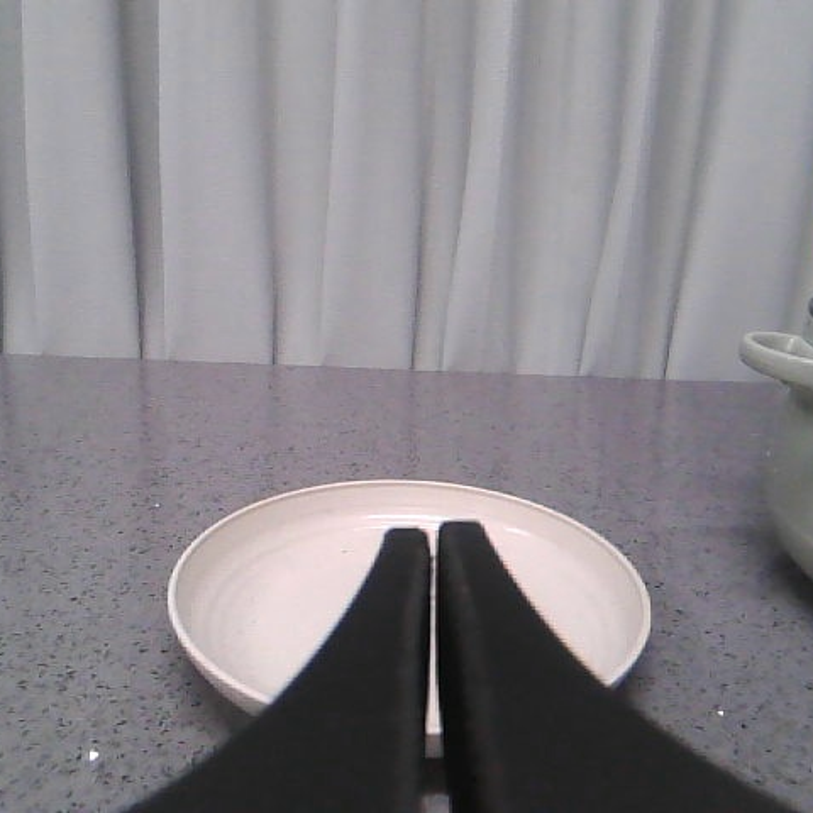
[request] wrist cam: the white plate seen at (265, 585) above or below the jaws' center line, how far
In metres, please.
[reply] You need 0.155 m down.
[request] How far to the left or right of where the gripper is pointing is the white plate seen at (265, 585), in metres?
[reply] Estimate: 0.071 m left.
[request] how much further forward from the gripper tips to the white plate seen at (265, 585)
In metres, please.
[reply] Close to 0.214 m.
